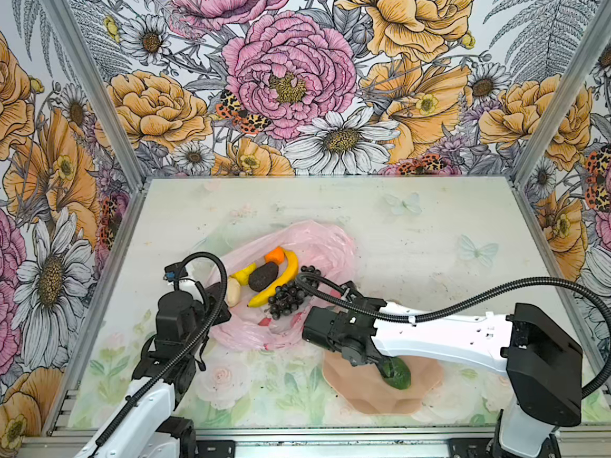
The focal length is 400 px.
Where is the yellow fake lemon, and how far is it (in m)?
(243, 275), 0.957 m
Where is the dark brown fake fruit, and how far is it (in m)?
(260, 276), 0.956 m
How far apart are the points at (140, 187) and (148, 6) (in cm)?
55.8
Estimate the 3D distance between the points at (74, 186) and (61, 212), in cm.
7.6
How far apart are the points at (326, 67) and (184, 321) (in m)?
0.689
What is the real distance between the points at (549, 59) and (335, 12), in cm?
54.4
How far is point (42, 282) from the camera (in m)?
0.839
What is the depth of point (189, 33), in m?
0.935
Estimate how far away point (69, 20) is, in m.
0.886
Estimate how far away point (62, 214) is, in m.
0.911
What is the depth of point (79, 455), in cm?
46.3
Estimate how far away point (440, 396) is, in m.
0.830
